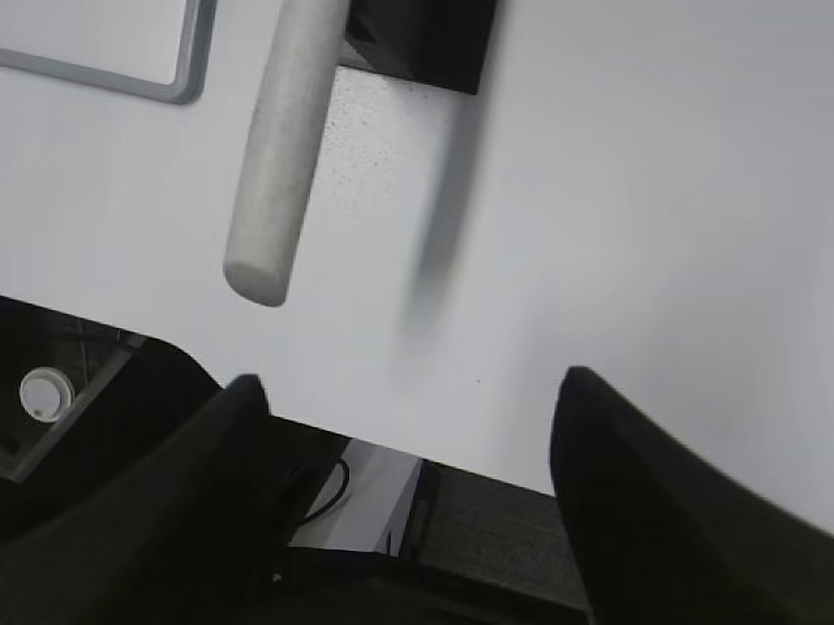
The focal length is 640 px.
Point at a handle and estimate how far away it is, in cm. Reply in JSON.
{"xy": [293, 98], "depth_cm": 17.3}
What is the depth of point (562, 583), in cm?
112.4
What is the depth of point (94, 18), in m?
0.323
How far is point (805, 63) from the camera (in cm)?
28.8
